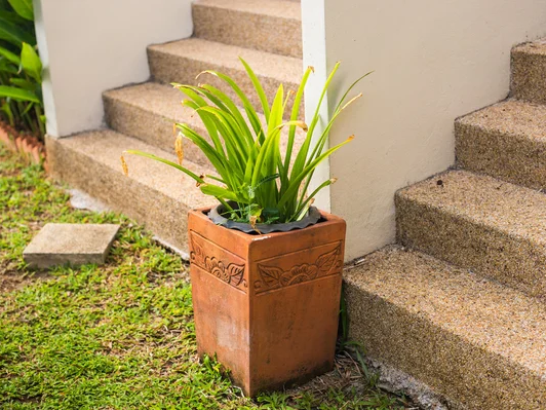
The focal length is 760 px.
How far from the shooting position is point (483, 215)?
2.42 metres

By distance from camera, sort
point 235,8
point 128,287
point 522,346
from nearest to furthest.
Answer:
point 522,346
point 128,287
point 235,8

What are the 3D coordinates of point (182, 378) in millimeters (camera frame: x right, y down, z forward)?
(-289, 552, 2416)

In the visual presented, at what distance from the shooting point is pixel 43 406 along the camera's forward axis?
7.47ft

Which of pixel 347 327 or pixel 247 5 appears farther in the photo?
pixel 247 5

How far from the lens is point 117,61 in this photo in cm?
404

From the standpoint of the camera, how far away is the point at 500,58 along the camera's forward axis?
2796 millimetres

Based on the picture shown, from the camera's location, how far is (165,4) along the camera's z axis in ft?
13.5

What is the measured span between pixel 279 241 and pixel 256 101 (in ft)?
4.63

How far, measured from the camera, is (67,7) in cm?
378

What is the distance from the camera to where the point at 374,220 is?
2605 mm

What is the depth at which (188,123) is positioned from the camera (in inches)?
134

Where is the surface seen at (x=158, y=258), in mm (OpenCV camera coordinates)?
(-472, 220, 3131)

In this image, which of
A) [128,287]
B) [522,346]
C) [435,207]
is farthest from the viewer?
[128,287]

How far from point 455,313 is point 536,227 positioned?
379mm

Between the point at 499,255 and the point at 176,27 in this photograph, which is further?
the point at 176,27

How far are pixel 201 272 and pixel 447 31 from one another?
1171mm

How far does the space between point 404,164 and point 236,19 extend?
163 centimetres

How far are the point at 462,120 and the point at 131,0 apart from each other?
6.73ft

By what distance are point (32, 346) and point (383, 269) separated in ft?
4.02

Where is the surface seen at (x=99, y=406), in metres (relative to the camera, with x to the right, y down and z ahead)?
(-0.52, 0.61, 2.28)

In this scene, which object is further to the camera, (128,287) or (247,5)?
(247,5)

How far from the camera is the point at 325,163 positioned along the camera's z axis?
8.00 ft
